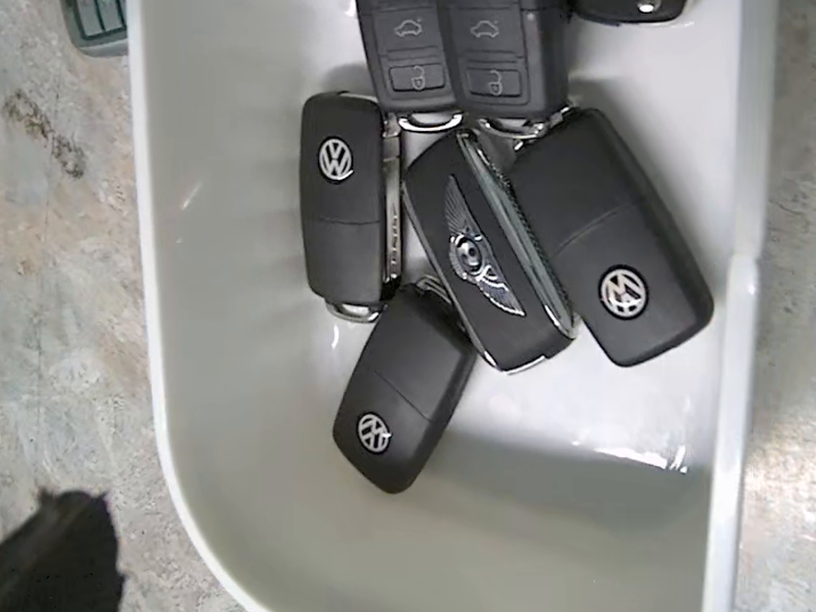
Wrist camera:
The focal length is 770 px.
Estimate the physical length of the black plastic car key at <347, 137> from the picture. around 69 millimeters
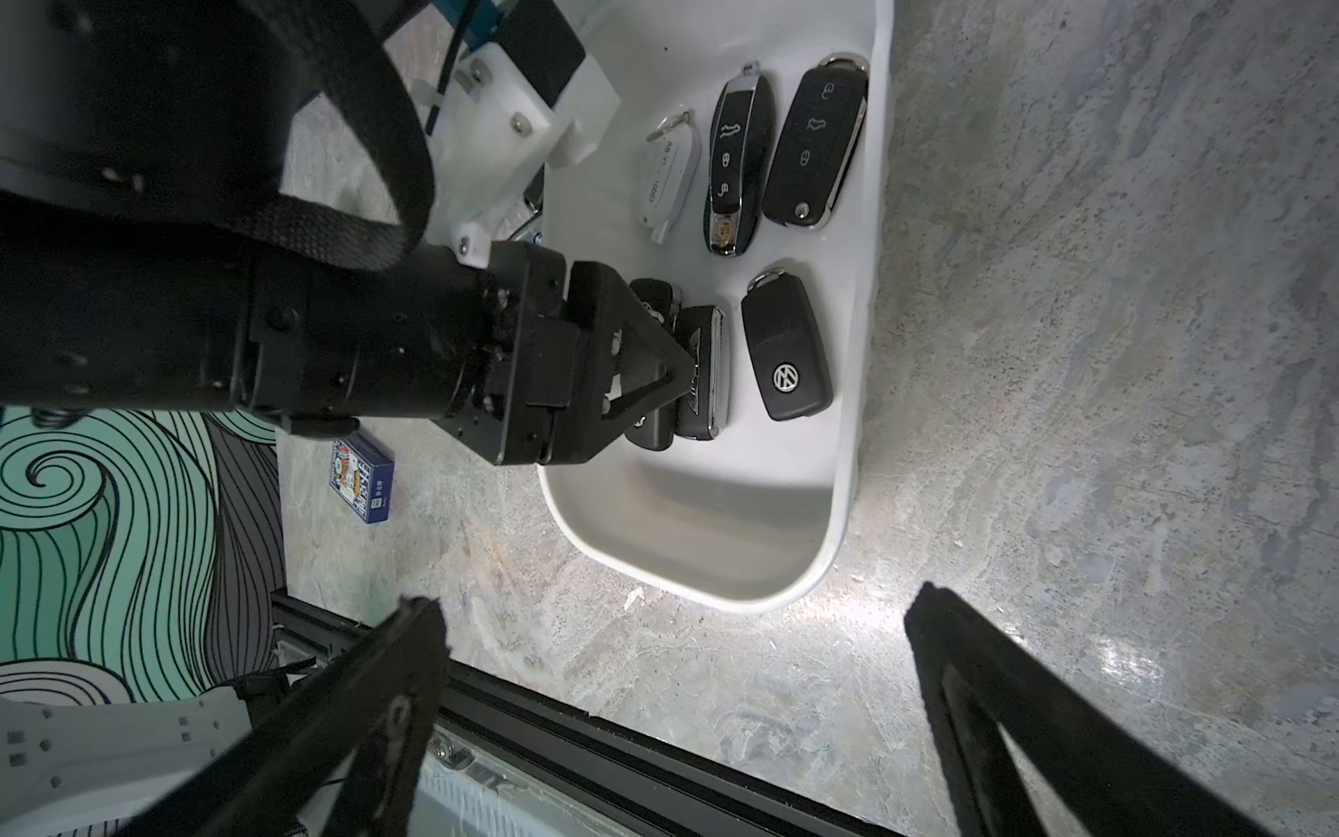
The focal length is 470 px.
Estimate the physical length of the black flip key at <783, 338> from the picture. around 72 millimeters
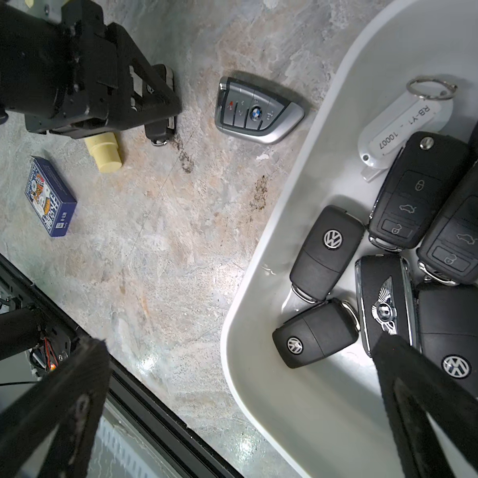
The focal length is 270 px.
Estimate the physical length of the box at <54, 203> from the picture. around 100 millimeters
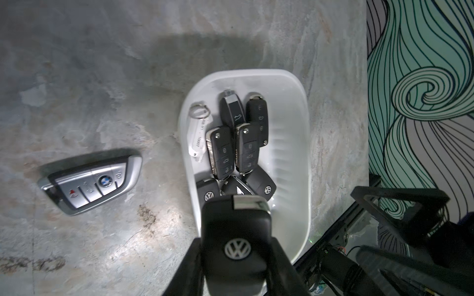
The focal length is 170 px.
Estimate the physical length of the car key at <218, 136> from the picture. around 65 millimeters
